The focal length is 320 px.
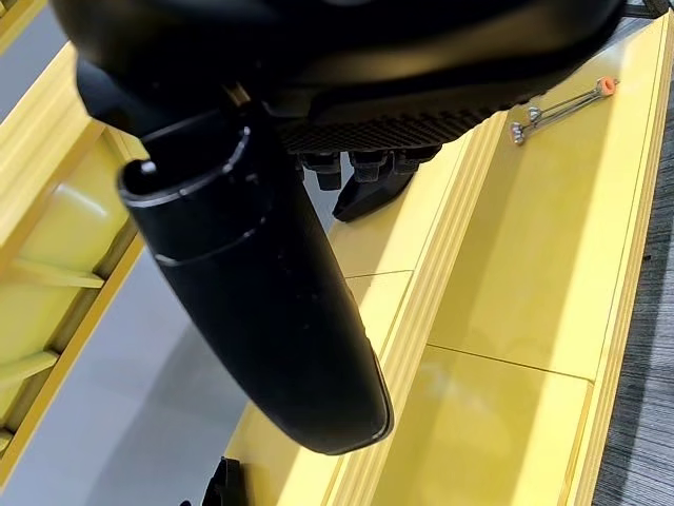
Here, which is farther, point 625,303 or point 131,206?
point 625,303

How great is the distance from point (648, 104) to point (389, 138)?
79.9 centimetres

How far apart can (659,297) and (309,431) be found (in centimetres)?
86.6

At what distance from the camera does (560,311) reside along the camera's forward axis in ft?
1.72

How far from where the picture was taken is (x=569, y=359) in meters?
0.48

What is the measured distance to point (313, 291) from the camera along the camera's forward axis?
6.4 cm

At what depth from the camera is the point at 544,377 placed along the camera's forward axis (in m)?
0.49

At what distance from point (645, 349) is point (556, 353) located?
0.29 m

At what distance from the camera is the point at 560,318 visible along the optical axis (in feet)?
1.70

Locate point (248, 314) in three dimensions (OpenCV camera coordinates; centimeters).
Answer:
(-1.7, 1.0, 6.2)

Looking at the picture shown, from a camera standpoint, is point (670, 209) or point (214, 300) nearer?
point (214, 300)

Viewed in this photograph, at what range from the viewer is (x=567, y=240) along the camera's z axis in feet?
1.89

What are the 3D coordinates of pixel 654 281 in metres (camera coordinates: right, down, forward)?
(0.661, 0.043, 0.653)

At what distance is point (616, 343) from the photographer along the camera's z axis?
45.9 cm

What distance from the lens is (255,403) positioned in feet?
0.25

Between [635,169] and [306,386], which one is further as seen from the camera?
[635,169]

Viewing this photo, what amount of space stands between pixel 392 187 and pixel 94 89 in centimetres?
49.2

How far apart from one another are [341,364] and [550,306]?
23.49 inches

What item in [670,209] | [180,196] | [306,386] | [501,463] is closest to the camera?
[180,196]

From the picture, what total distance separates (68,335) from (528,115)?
1.08m

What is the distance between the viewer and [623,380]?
0.62m

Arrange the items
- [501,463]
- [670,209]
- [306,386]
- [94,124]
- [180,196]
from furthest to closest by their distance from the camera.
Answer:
1. [670,209]
2. [501,463]
3. [94,124]
4. [306,386]
5. [180,196]

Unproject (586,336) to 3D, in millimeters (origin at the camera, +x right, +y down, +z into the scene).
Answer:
(378, 114, 478)
